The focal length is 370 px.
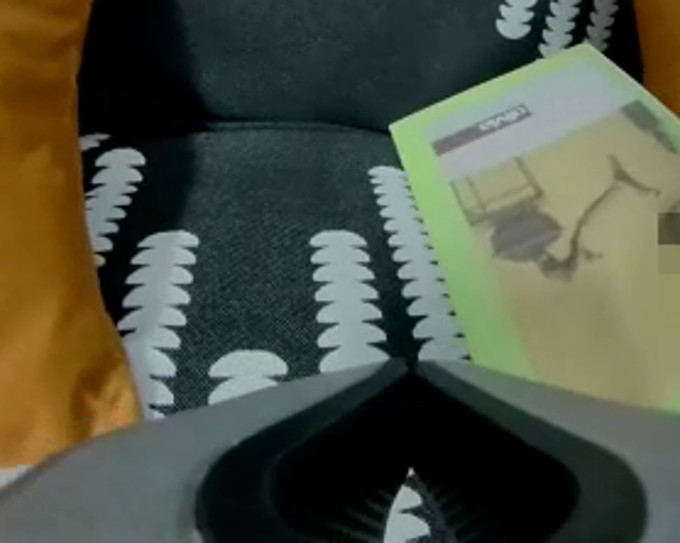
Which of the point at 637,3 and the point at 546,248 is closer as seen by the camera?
the point at 546,248

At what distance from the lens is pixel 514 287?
14.9 centimetres

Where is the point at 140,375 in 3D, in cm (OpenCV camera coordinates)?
(-11.7, 6.4, 21.5)

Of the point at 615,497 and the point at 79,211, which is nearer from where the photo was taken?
the point at 615,497

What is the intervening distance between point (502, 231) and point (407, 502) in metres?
0.16

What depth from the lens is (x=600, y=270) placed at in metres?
0.13

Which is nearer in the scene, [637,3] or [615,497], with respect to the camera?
[615,497]

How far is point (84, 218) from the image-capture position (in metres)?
0.19

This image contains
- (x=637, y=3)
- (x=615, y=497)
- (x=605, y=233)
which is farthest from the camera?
(x=637, y=3)

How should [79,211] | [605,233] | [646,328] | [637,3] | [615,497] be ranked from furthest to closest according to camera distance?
[637,3] > [79,211] > [605,233] > [646,328] > [615,497]

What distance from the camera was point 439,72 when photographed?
356 mm

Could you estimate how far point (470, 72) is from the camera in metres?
0.36

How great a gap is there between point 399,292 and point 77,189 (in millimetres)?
221

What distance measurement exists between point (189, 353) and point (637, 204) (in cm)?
25.8

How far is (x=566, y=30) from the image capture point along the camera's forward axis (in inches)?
12.81

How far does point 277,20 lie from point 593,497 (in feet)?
1.27

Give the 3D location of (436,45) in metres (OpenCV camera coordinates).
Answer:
(0.098, -0.240, 0.334)

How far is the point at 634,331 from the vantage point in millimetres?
117

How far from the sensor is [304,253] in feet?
0.96

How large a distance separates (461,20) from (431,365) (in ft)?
1.22

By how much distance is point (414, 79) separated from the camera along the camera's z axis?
14.15 inches

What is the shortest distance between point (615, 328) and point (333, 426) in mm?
113

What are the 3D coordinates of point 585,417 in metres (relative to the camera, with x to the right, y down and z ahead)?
(0.051, 0.035, 0.070)
